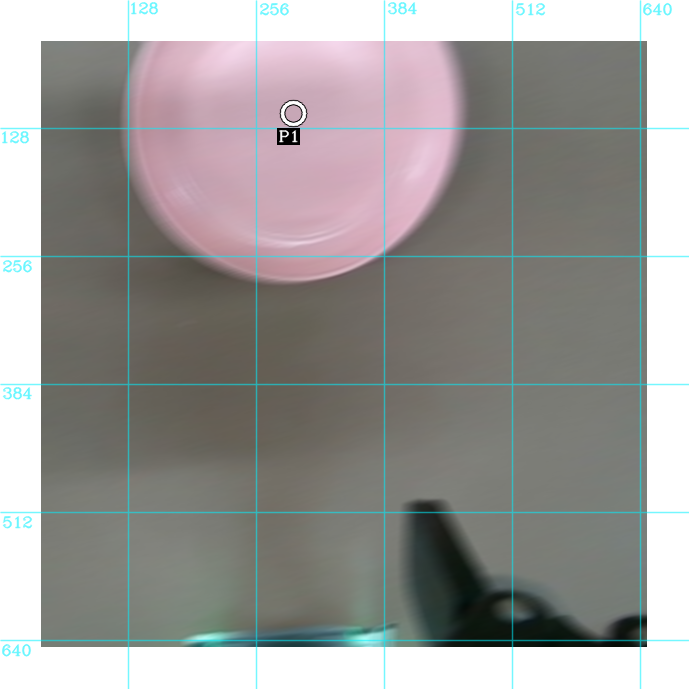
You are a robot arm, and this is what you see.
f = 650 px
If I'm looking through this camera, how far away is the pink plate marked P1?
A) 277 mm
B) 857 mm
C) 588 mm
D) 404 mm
D

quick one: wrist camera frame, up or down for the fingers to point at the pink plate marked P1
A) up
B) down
A

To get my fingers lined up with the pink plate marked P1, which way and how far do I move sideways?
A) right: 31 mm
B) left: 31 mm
A

